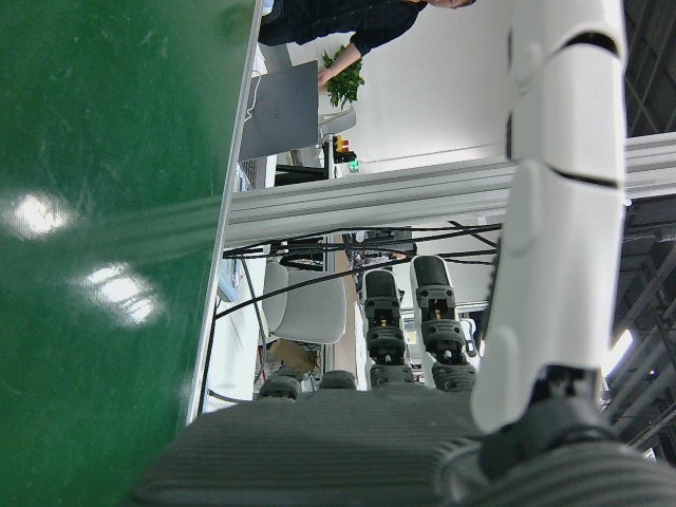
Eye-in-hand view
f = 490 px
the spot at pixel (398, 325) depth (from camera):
24.2 centimeters
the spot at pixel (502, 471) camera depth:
6.4 centimeters
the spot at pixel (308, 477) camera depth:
7.3 centimeters
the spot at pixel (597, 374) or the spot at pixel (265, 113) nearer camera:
The spot at pixel (597, 374)
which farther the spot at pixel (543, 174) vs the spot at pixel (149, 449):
The spot at pixel (149, 449)
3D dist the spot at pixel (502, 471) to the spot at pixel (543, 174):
3.9 centimeters
